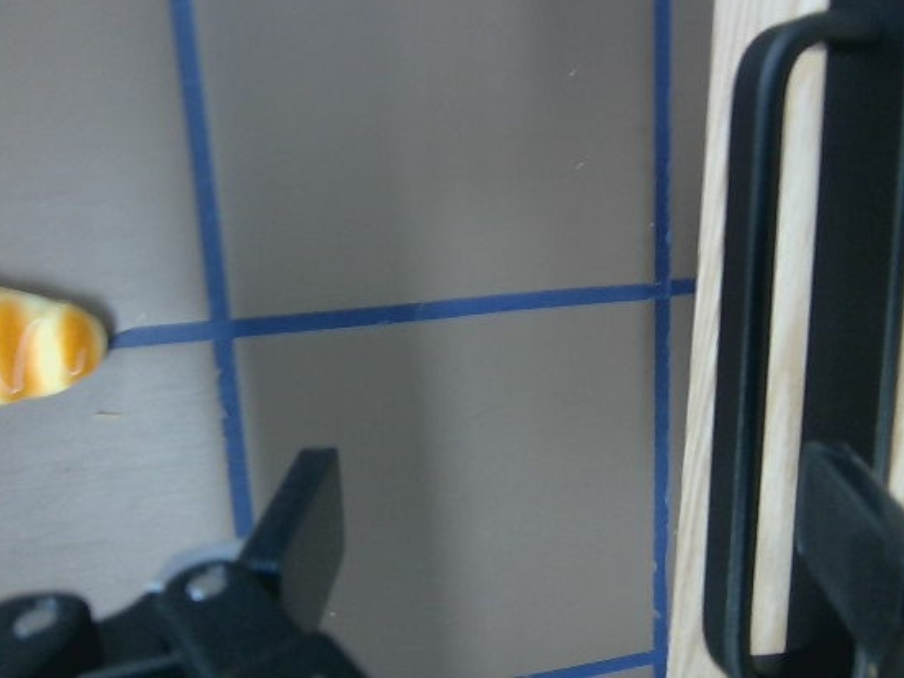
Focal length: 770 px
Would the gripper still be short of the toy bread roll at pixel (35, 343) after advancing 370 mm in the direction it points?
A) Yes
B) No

B

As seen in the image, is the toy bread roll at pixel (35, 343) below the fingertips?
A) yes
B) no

B

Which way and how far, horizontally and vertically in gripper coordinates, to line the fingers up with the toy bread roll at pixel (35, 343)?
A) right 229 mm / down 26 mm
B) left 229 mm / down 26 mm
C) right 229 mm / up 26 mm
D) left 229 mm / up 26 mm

B

